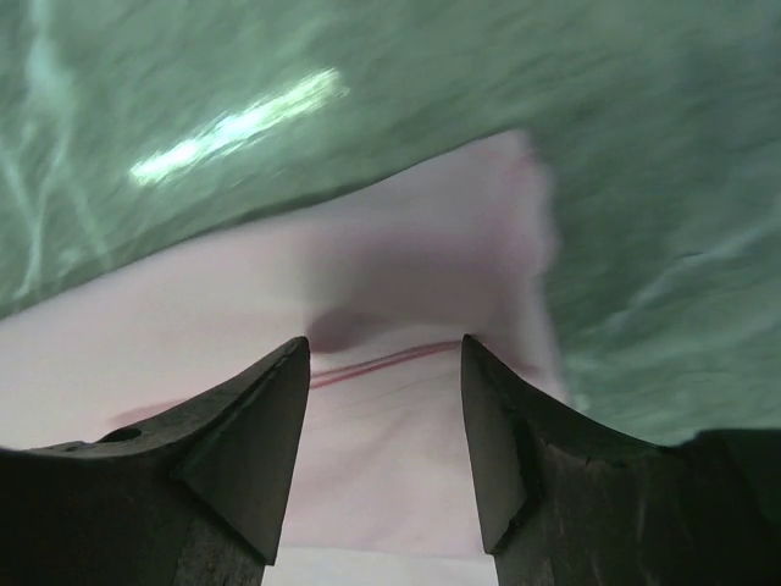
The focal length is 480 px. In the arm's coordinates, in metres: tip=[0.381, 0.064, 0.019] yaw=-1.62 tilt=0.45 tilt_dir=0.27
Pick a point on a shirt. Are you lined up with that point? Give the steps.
Shirt: at (403, 256)
Where the gripper would land: (387, 338)
Gap right in the image ≈ 0.006 m
Gap up in the image ≈ 0.028 m
Image right, in the arm's axes = (cos(yaw), sin(yaw)) = (cos(-1.62), sin(-1.62)) = (-0.049, -0.999)
Image up, in the arm's axes = (-sin(yaw), cos(yaw)) = (0.999, -0.049)
Move = gap right × image right + gap up × image up = 0.006 × (-0.049, -0.999) + 0.028 × (0.999, -0.049) = (0.028, -0.007) m
Goal = tip + move = (0.381, 0.064) + (0.028, -0.007) = (0.409, 0.057) m
Length of the move = √(0.028² + (-0.007)²) = 0.029 m
Lined up (within 0.02 m)? 0.029 ≥ 0.02, so no
